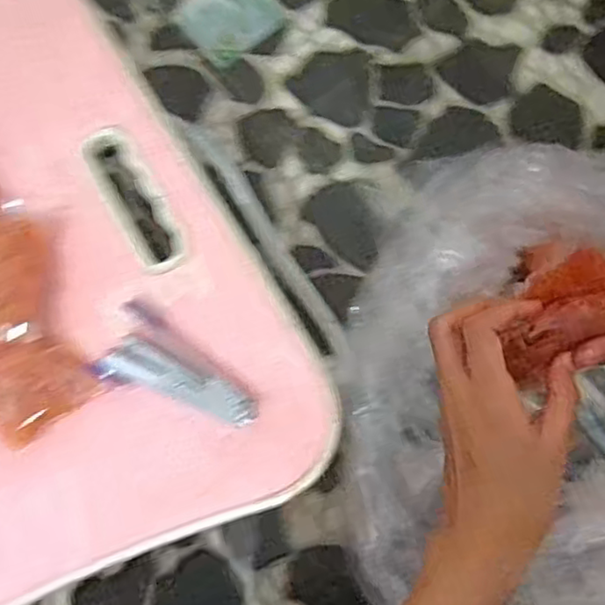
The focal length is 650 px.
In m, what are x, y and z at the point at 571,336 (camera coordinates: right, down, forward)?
(0.141, 0.018, 0.354)

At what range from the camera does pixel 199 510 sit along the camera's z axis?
0.368m

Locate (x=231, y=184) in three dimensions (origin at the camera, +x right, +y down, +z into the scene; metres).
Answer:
(-0.071, -0.116, 0.633)

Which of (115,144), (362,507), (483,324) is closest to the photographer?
(483,324)

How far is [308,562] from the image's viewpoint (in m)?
0.569

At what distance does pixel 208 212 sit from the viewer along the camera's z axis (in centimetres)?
38.5

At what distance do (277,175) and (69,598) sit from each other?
1.413 feet

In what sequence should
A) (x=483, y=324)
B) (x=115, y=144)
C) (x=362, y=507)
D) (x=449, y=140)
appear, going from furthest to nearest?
(x=449, y=140)
(x=362, y=507)
(x=115, y=144)
(x=483, y=324)

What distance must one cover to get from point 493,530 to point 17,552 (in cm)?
25.4

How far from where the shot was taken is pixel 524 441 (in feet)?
1.088

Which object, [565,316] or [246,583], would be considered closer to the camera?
[565,316]

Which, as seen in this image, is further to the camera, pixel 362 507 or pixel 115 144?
pixel 362 507

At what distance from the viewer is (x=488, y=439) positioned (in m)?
0.337

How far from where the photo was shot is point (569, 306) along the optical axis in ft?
1.156

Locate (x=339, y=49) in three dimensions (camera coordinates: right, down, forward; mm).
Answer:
(38, -263, 668)

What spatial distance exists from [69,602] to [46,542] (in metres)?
0.247

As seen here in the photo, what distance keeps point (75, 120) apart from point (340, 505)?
0.379 meters

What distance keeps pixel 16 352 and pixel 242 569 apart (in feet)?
1.039

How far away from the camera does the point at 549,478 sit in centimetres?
32.8

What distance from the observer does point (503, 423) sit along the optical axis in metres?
0.336

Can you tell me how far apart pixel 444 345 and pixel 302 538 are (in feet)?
0.948

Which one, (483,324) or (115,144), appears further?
(115,144)

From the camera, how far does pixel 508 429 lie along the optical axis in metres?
0.334
